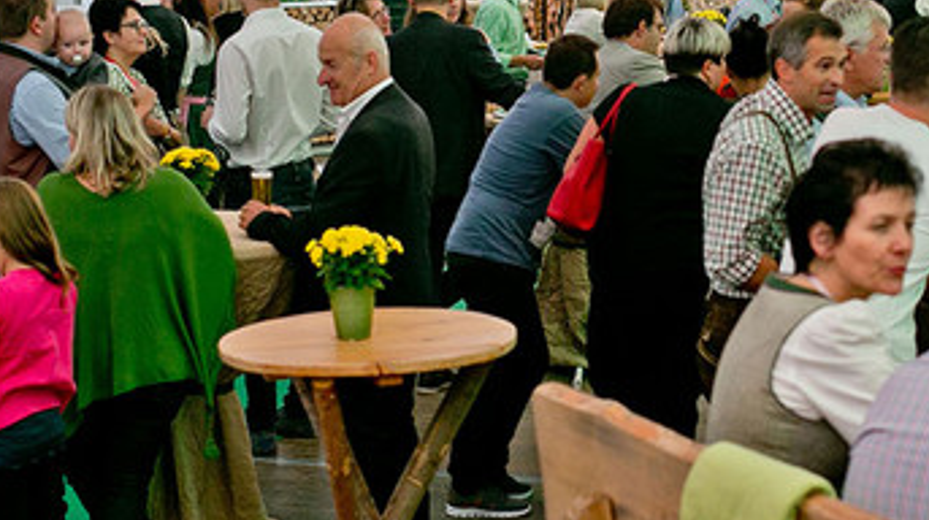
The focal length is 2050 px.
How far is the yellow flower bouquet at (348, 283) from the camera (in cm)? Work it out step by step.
Edges: (353, 225), (353, 341)
Physical span ~ 23.4 cm
Apparent span = 341 - 225 = 116 px
Distance from the camera = focal length * physical span / apparent span = 2050 * 23.4 / 116 = 413.5 cm
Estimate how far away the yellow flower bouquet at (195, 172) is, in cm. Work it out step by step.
Edges: (163, 154), (213, 194)
Physical span ~ 16.9 cm
Apparent span = sqrt((213 - 163)**2 + (194 - 154)**2) = 64 px
Distance from the camera = focal length * physical span / apparent span = 2050 * 16.9 / 64 = 541.3 cm
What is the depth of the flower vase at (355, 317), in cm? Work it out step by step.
Edges: (352, 287), (352, 342)
Physical span ~ 11.0 cm
Apparent span = 342 - 287 = 55 px
Distance from the camera = focal length * physical span / apparent span = 2050 * 11.0 / 55 = 410.0 cm
